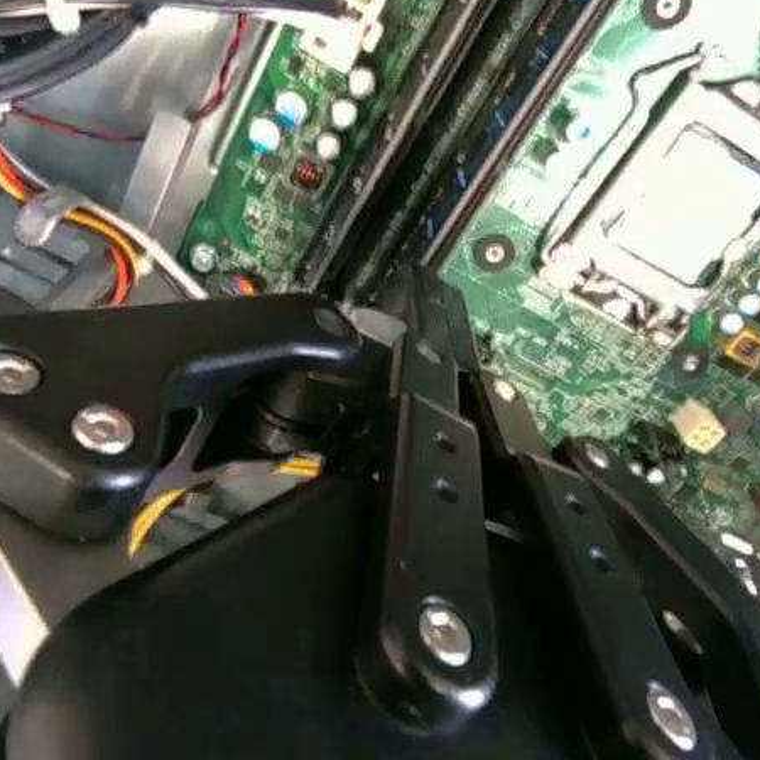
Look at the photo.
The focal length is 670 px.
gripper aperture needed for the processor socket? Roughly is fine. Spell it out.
sixty-five millimetres
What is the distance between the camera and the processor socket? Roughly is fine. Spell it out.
one hundred eighty-two millimetres
